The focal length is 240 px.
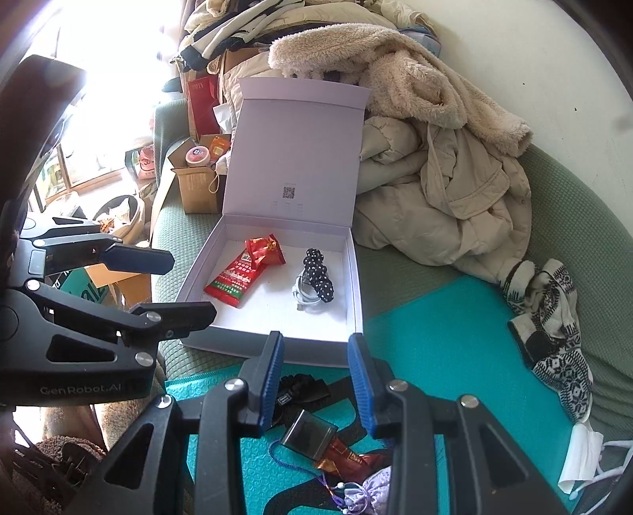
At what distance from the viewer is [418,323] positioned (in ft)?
1.161

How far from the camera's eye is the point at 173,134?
32.96 inches

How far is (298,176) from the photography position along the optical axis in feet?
1.296

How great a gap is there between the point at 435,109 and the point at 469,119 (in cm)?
17.7

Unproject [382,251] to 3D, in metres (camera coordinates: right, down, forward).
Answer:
(0.136, -0.044, 0.481)

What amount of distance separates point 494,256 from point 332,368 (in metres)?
0.416

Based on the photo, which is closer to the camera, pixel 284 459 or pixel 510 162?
pixel 284 459

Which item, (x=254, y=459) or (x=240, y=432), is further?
(x=254, y=459)

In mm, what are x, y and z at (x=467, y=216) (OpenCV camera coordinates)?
(309, -115, 415)

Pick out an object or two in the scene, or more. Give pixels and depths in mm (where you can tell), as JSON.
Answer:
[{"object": "lilac pouch", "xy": [372, 491]}, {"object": "red snack packet", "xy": [237, 281], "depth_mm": 354}, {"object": "brown packet", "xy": [348, 462], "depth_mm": 196}, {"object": "patterned knit", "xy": [554, 337]}, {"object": "teal mat", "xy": [455, 337], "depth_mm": 340}, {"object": "coiled white cable", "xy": [303, 295]}]

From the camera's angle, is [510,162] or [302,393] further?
[510,162]

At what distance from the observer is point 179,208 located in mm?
497

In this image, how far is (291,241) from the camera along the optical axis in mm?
438

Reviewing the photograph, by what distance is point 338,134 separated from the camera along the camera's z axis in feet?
1.268

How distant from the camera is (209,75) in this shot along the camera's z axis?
0.637 metres

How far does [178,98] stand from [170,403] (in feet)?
4.598

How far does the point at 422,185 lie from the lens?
42.5 centimetres

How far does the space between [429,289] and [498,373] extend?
0.204 meters
